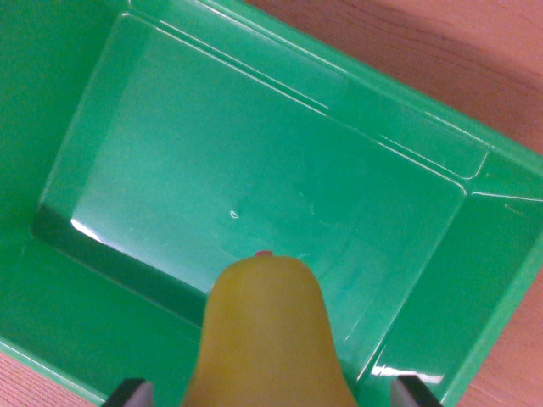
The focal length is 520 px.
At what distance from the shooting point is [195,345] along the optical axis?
473mm

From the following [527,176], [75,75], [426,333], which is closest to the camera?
[527,176]

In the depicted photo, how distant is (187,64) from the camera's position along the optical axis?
0.463 meters

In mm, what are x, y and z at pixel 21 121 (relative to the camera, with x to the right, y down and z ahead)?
(-203, -71, 420)

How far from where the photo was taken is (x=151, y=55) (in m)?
0.466

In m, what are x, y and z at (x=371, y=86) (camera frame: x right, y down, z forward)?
(0.059, -0.076, 0.322)

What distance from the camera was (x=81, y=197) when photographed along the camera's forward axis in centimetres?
49.1

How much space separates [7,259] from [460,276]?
1.259 ft

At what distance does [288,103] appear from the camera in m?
0.457

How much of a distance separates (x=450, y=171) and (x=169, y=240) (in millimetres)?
260

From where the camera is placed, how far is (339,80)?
16.61 inches

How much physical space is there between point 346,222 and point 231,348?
0.346 metres

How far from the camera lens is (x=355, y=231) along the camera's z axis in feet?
1.521

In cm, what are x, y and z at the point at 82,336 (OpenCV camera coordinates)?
(-15.5, 10.2, 42.2)

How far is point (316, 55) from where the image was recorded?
322 mm

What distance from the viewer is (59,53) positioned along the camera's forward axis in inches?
16.64

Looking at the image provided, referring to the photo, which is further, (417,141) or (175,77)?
(175,77)

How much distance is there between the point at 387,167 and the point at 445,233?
0.250ft

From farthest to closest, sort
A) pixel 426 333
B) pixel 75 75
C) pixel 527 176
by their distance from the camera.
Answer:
1. pixel 75 75
2. pixel 426 333
3. pixel 527 176

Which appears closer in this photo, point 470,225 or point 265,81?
point 470,225

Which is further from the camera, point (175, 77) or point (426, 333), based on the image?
point (175, 77)

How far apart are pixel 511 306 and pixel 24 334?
1.146 ft

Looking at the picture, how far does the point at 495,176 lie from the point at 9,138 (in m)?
0.379
